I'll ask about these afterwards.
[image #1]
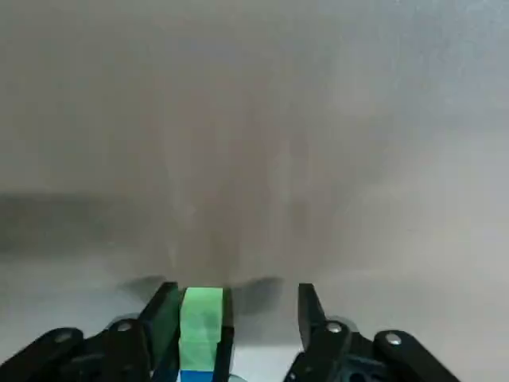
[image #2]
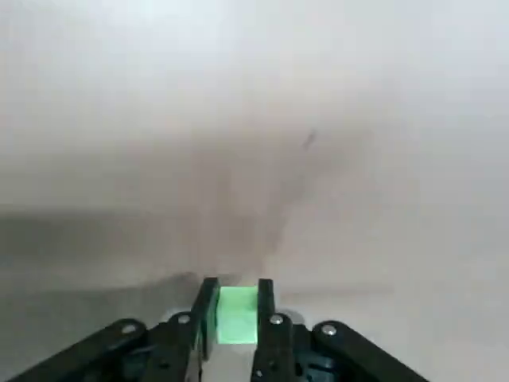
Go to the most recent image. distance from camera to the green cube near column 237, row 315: 5.2 inches.
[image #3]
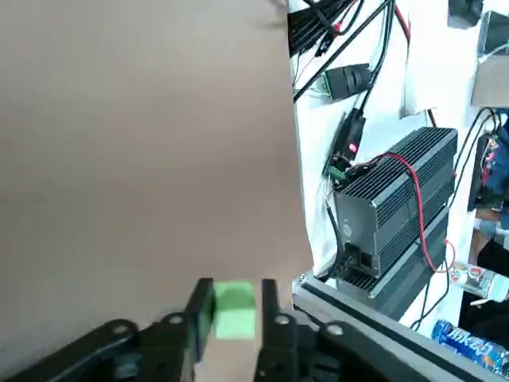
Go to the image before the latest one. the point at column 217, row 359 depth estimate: 7.7 inches.
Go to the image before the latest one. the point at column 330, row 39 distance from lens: 5.7 inches.
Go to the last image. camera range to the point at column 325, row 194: 14.9 inches.
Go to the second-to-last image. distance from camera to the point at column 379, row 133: 6.2 inches.
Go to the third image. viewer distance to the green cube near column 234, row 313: 5.4 inches.
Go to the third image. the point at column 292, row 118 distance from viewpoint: 12.4 inches.
